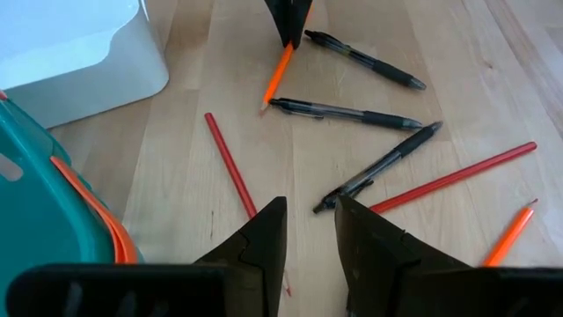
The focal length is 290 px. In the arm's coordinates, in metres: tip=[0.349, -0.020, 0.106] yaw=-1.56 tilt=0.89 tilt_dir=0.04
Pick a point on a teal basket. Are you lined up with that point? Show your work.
Teal basket: at (54, 232)
Going straight down, the gripper lands at: (304, 268)
Offset right in the picture ≈ -0.199 m
Offset up in the picture ≈ 0.028 m
Picture right, in the arm's axes = (cos(yaw), sin(yaw)) = (cos(-1.56), sin(-1.56)) = (0.011, -1.000)
Picture up, in the arm's axes = (-sin(yaw), cos(yaw)) = (1.000, 0.011)
Move = offset right × picture right + offset up × picture up = -0.199 × (0.011, -1.000) + 0.028 × (1.000, 0.011) = (0.026, 0.199) m
New position = tip + move = (0.349, -0.020) + (0.026, 0.199) = (0.375, 0.179) m
Distance to move = √(0.026² + 0.199²) = 0.201 m
Lined up (within 0.02 m)? 0.201 ≥ 0.02, so no
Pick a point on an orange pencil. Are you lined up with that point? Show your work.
Orange pencil: at (501, 249)
Going straight down, the gripper lands at: (304, 268)
Offset right in the picture ≈ 0.144 m
Offset up in the picture ≈ 0.010 m
Picture right, in the arm's axes = (cos(yaw), sin(yaw)) = (cos(-1.56), sin(-1.56)) = (0.011, -1.000)
Picture up, in the arm's axes = (-sin(yaw), cos(yaw)) = (1.000, 0.011)
Move = offset right × picture right + offset up × picture up = 0.144 × (0.011, -1.000) + 0.010 × (1.000, 0.011) = (0.012, -0.144) m
New position = tip + move = (0.349, -0.020) + (0.012, -0.144) = (0.361, -0.164) m
Distance to move = √(0.012² + (-0.144)²) = 0.144 m
Lined up (within 0.02 m)? 0.144 ≥ 0.02, so no
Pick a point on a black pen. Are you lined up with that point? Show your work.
Black pen: at (350, 188)
Going straight down, the gripper lands at: (304, 268)
Offset right in the picture ≈ 0.040 m
Offset up in the picture ≈ 0.060 m
Picture right, in the arm's axes = (cos(yaw), sin(yaw)) = (cos(-1.56), sin(-1.56)) = (0.011, -1.000)
Picture up, in the arm's axes = (-sin(yaw), cos(yaw)) = (1.000, 0.011)
Move = offset right × picture right + offset up × picture up = 0.040 × (0.011, -1.000) + 0.060 × (1.000, 0.011) = (0.060, -0.039) m
New position = tip + move = (0.349, -0.020) + (0.060, -0.039) = (0.409, -0.059) m
Distance to move = √(0.060² + (-0.039)²) = 0.072 m
Lined up (within 0.02 m)? 0.072 ≥ 0.02, so no
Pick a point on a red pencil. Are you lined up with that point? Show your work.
Red pencil: at (524, 149)
Going straight down, the gripper lands at: (304, 268)
Offset right in the picture ≈ 0.193 m
Offset up in the picture ≈ 0.094 m
Picture right, in the arm's axes = (cos(yaw), sin(yaw)) = (cos(-1.56), sin(-1.56)) = (0.011, -1.000)
Picture up, in the arm's axes = (-sin(yaw), cos(yaw)) = (1.000, 0.011)
Move = offset right × picture right + offset up × picture up = 0.193 × (0.011, -1.000) + 0.094 × (1.000, 0.011) = (0.096, -0.192) m
New position = tip + move = (0.349, -0.020) + (0.096, -0.192) = (0.445, -0.212) m
Distance to move = √(0.096² + (-0.192)²) = 0.215 m
Lined up (within 0.02 m)? 0.215 ≥ 0.02, so no
